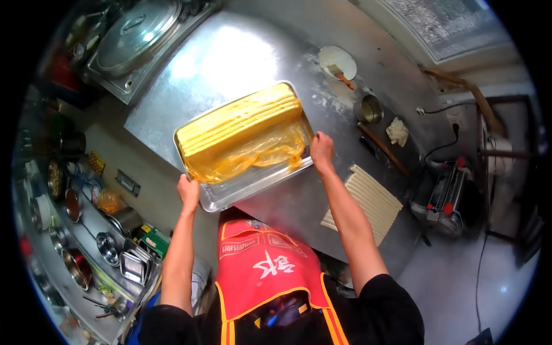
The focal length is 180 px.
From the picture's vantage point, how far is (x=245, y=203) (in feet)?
2.201

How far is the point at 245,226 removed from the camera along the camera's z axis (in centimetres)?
59.9

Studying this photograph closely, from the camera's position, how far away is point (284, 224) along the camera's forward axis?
0.701 metres

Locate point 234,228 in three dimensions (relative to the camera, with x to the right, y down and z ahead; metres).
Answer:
(-0.164, 0.175, 0.590)

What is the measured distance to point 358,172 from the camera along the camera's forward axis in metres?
0.712

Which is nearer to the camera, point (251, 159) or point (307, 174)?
point (251, 159)

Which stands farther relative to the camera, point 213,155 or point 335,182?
point 213,155

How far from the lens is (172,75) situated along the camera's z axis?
53.1 cm

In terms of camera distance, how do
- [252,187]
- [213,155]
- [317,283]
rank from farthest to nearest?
[252,187], [213,155], [317,283]

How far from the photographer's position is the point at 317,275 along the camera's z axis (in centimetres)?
36.5

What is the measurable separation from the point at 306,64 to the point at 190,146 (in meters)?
0.570

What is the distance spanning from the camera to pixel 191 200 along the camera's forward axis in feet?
1.587

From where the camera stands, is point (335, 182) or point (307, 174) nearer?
point (335, 182)

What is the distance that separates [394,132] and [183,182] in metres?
0.910

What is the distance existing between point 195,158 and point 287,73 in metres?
0.491

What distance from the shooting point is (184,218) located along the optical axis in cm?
44.4

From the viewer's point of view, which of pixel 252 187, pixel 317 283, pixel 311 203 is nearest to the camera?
pixel 317 283

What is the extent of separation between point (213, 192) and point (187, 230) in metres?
0.212

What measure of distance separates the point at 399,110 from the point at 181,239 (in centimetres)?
107.7

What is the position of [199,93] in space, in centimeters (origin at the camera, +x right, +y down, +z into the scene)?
(-31.4, -32.7, 57.2)

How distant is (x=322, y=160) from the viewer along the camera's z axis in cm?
53.4

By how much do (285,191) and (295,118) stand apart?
29.5cm

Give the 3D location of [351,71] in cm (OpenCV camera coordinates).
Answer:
(29.7, -45.0, 60.0)
